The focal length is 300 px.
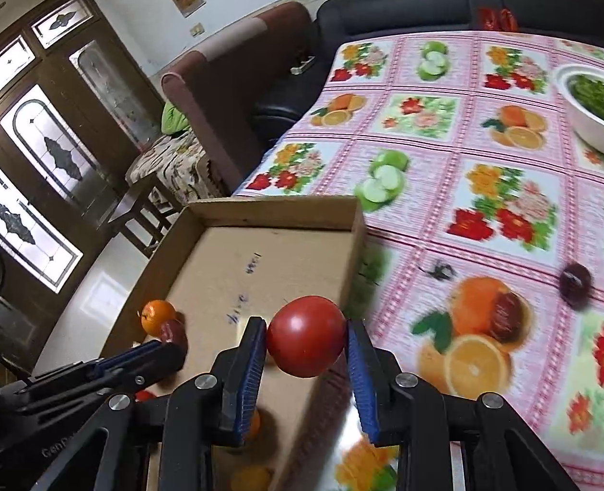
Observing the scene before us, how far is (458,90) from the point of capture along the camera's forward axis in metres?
0.307

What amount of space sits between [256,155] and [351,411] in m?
1.390

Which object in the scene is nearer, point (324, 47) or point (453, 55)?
point (453, 55)

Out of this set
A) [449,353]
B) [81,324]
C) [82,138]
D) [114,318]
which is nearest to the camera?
[449,353]

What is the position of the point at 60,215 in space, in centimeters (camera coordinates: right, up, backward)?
(-230.8, 29.6, -211.6)

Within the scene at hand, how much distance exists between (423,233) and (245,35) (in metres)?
1.390

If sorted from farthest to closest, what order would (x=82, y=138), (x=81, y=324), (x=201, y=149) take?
1. (x=82, y=138)
2. (x=81, y=324)
3. (x=201, y=149)

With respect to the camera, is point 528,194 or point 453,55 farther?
point 453,55

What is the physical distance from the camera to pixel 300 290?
0.231 metres

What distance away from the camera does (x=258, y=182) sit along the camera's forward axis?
0.357 metres

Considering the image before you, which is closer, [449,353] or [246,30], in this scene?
[449,353]

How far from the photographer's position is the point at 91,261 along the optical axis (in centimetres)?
246.8

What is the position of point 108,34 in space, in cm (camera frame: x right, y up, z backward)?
(-198.8, 217.4, -194.7)

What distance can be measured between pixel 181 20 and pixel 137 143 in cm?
140.1

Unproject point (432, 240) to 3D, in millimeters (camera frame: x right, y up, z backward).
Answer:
(102, 4, -215)

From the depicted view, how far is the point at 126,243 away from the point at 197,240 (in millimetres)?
2478

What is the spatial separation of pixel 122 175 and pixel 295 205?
3087 mm

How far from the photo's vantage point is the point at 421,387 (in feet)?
0.235

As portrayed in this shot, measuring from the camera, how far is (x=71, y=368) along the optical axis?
0.448ft

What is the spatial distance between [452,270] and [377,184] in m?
0.119

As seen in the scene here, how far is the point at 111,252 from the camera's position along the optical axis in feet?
7.785

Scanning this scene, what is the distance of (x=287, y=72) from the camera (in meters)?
1.373

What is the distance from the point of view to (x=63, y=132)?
193.6 centimetres
